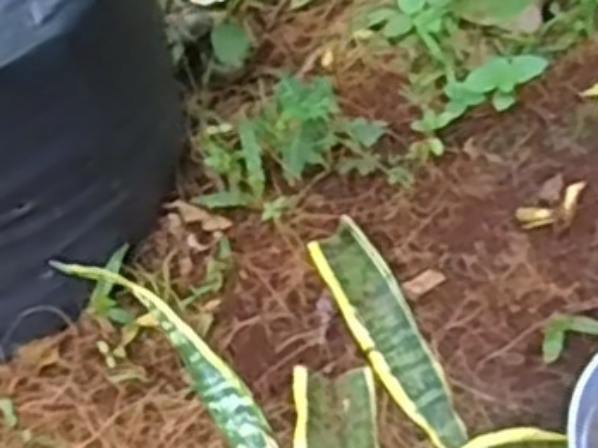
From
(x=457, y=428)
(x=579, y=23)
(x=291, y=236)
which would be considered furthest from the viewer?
(x=579, y=23)

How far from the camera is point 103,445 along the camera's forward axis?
67.1 cm

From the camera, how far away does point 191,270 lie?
0.749m

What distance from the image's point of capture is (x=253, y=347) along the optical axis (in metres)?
0.701

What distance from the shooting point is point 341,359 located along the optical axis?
2.289 ft

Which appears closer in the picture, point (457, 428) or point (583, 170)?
point (457, 428)

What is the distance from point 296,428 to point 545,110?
12.29 inches

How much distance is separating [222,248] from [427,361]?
16.4cm

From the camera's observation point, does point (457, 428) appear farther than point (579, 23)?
No

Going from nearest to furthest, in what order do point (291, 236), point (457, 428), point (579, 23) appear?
point (457, 428) < point (291, 236) < point (579, 23)

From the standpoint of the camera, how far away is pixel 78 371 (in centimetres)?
71.0

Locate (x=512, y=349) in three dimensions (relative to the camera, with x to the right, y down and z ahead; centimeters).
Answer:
(13.3, 7.8, 69.7)

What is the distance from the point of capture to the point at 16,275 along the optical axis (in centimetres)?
66.7

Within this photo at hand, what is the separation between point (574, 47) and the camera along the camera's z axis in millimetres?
836

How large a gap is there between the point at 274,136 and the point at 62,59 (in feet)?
0.770

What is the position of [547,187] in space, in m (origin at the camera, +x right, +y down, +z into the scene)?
(0.171, -0.026, 0.768)

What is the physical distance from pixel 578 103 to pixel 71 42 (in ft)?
1.333

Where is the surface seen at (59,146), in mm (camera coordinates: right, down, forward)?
(-140, -45, 618)

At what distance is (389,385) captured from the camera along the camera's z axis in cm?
69.2

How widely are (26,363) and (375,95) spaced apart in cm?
33.2

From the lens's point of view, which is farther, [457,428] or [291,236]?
[291,236]

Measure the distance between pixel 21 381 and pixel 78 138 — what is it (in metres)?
0.181

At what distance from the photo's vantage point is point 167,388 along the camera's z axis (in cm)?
69.2
